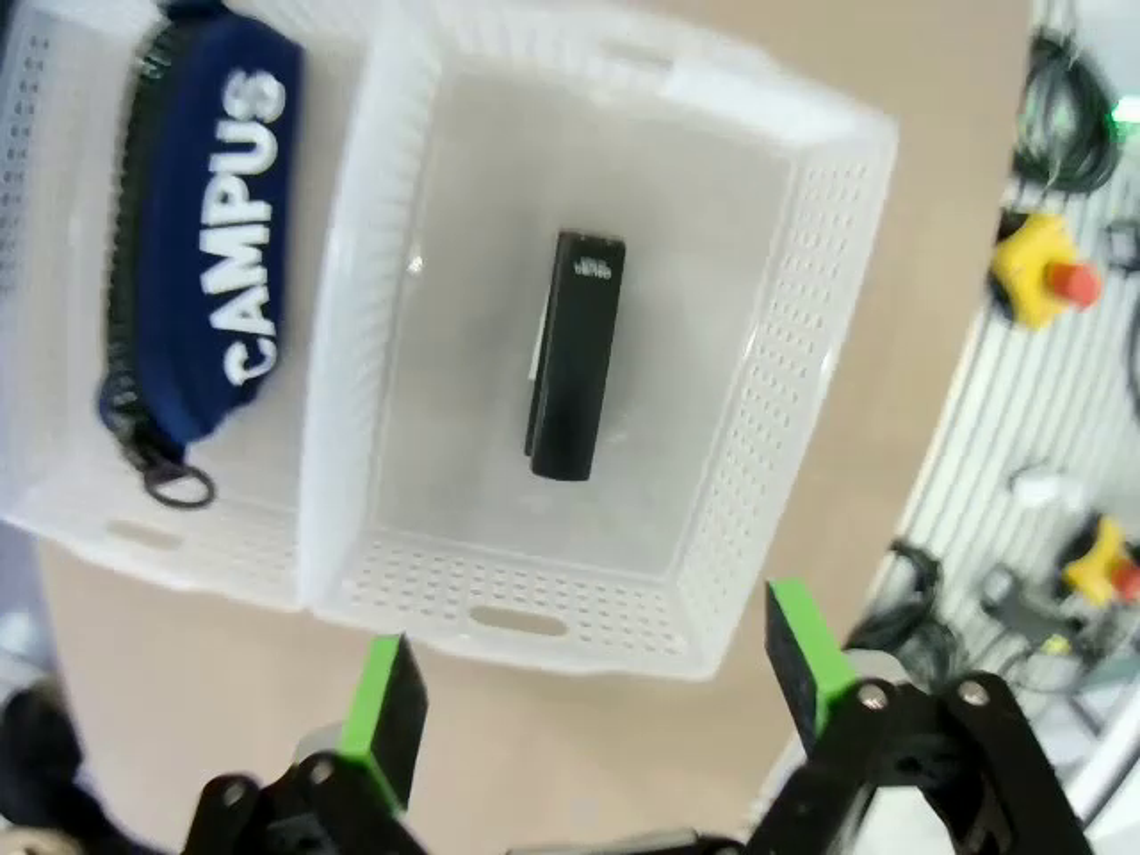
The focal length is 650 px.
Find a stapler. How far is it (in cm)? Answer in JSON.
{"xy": [574, 357], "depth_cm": 28.7}
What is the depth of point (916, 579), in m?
0.563
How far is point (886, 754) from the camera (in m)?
0.083
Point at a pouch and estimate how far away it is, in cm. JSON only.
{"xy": [198, 234], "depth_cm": 23.8}
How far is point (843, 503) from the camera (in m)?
0.378
